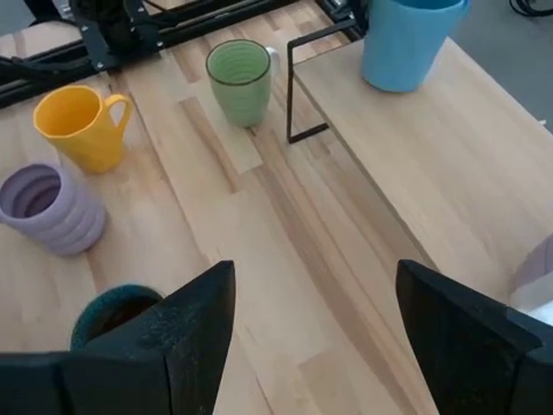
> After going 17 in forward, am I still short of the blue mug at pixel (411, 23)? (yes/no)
No.
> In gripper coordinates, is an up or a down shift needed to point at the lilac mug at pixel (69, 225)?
down
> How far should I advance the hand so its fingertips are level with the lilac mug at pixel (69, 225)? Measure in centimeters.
31.2
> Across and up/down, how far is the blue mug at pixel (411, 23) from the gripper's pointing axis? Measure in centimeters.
right: 10.0; up: 9.5
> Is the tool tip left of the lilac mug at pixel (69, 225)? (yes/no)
No.
